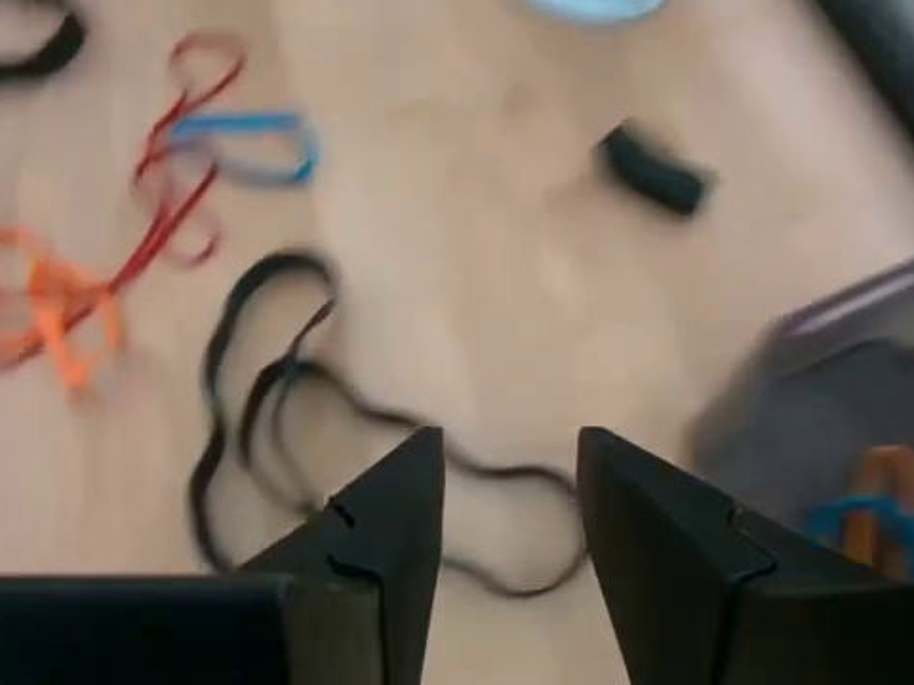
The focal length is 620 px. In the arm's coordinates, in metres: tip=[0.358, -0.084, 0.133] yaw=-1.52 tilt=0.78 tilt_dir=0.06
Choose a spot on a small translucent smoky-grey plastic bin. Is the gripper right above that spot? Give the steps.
Small translucent smoky-grey plastic bin: at (909, 362)
Where the gripper would land: (477, 543)
Offset right in the image ≈ 0.191 m
Offset up in the image ≈ 0.076 m
Image right, in the arm's axes = (cos(yaw), sin(yaw)) = (cos(-1.52), sin(-1.52)) = (0.051, -0.999)
Image up, in the arm's axes = (-sin(yaw), cos(yaw)) = (0.999, 0.051)
Move = offset right * image right + offset up * image up = 0.191 * (0.051, -0.999) + 0.076 * (0.999, 0.051) = (0.086, -0.187) m
New position = tip + move = (0.358, -0.084) + (0.086, -0.187) = (0.444, -0.271) m
Distance to move = sqrt(0.086^2 + (-0.187)^2) = 0.206 m
Lined up (within 0.02 m)? 0.206 >= 0.02, so no
